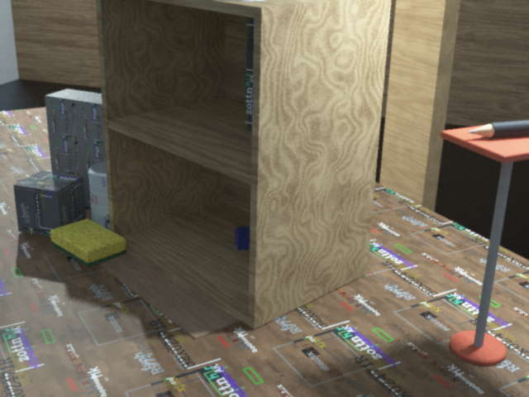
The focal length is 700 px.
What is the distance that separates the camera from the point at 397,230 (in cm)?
124.0

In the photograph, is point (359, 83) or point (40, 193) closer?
point (359, 83)

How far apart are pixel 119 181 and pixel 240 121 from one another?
21.8cm

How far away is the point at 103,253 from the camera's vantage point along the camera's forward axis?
1089 mm

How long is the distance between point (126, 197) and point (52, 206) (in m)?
0.125

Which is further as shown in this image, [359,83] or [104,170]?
[104,170]

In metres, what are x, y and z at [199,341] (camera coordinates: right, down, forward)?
(-0.083, 0.183, 0.900)

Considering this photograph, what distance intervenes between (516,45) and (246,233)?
3518mm

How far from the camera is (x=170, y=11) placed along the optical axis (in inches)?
43.12

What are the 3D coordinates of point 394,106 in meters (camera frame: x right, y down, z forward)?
(0.482, -0.341, 2.608)

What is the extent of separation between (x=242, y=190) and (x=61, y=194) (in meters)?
0.309

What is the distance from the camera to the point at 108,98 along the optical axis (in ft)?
3.483

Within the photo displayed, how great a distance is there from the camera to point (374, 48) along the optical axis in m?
0.934

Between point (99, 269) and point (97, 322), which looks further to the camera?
point (99, 269)

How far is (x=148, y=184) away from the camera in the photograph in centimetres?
116.1

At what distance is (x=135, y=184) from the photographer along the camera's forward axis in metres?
1.144

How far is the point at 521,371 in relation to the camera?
85.8 cm
